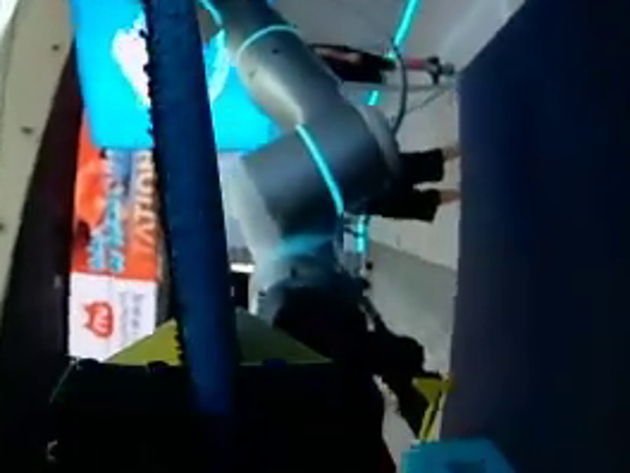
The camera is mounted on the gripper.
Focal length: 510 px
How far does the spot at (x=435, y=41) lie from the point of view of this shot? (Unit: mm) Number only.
4147

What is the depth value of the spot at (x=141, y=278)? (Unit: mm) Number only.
6673

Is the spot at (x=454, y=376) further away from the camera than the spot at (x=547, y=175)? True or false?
true

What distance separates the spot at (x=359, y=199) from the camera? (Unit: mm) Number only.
489

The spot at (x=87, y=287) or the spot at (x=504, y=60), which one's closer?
spot at (x=504, y=60)

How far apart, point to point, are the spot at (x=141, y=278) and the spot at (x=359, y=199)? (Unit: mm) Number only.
6658

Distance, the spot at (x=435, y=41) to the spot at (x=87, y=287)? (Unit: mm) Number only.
5494

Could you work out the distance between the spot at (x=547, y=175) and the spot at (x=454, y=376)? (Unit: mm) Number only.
520

